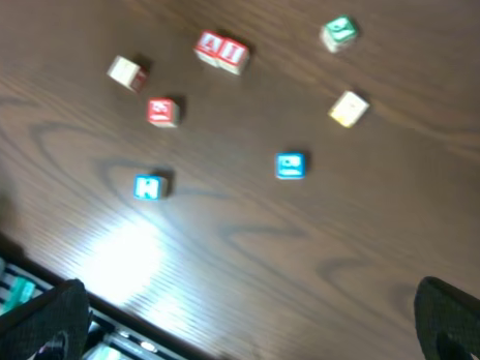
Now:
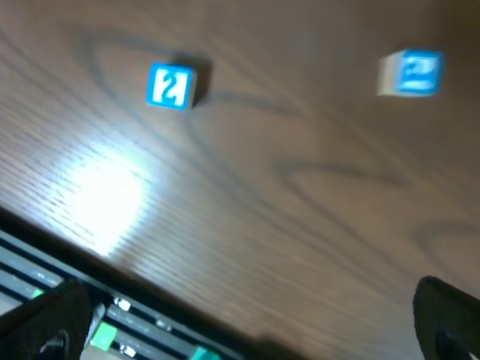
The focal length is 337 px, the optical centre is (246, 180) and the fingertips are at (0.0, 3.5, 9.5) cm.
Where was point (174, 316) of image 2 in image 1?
[157, 340]
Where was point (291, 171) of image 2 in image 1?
[229, 233]
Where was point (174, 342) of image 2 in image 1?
out of view
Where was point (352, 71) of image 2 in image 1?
[258, 167]
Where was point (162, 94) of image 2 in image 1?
[143, 192]
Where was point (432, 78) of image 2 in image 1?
[301, 167]
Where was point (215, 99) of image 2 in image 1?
[179, 192]
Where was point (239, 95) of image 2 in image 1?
[192, 188]
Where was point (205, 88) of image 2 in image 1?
[171, 186]
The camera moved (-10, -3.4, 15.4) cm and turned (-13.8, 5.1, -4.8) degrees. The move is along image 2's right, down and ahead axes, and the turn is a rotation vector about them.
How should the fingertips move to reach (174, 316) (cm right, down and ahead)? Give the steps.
In image 1: (157, 340)
Lens distortion: small
Without the rotation = (157, 340) rotated by (13.8, -5.1, 4.8) degrees = (123, 244)
Disparity in y = 244 - 316 = -72 px
Pixels from centre = 244 - 180 = 64 px
Depth = (focal length × move down - pixels from centre × move ahead) / disparity = (337 × (-3.4) - 64 × 15.4) / (-72) = (-1145.8 - 985.6) / (-72) = -2131.4 / (-72) = 29.6 cm
Right of the camera = (x - centre x) × depth / focal length = (174 - 246) × 29.6 / 337 = -6.3 cm
Down from the camera = (y - centre y) × depth / focal length = (316 - 180) × 29.6 / 337 = 11.9 cm
From the fingertips = (right, down, depth) - fingertips = (-6.3, 11.9, 29.6) - (0.0, 3.5, 9.5) = (-6.3, 8.4, 20.1) cm
Between the fingers? no
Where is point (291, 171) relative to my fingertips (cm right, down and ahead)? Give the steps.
In image 1: (229, 233)
Lens distortion: small
Without the rotation = (229, 233) rotated by (13.8, -5.1, 4.8) degrees = (198, 149)
Disparity in x = 198 - 291 = -93 px
Pixels from centre = 198 - 246 = -48 px
Depth = (focal length × move right - pixels from centre × move ahead) / disparity = (337 × (-10) - (-48) × 15.4) / (-93) = (-3370 - (-739.2)) / (-93) = -2630.8 / (-93) = 28.3 cm
Right of the camera = (x - centre x) × depth / focal length = (291 - 246) × 28.3 / 337 = 3.8 cm
Down from the camera = (y - centre y) × depth / focal length = (171 - 180) × 28.3 / 337 = -0.8 cm
From the fingertips = (right, down, depth) - fingertips = (3.8, -0.8, 28.3) - (0.0, 3.5, 9.5) = (3.8, -4.3, 18.8) cm
Between the fingers? no
